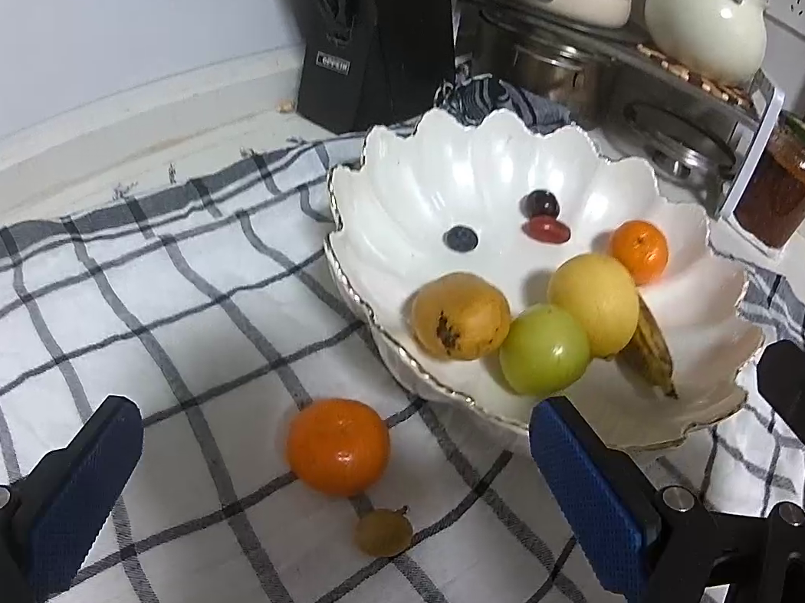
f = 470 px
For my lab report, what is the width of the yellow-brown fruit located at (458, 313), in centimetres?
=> Looks like 5.0 centimetres.
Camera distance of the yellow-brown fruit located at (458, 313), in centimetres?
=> That's 22.9 centimetres.
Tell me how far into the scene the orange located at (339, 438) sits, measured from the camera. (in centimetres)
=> Around 18.7 centimetres.
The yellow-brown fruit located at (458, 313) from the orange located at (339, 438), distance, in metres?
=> Somewhere around 0.087 metres.
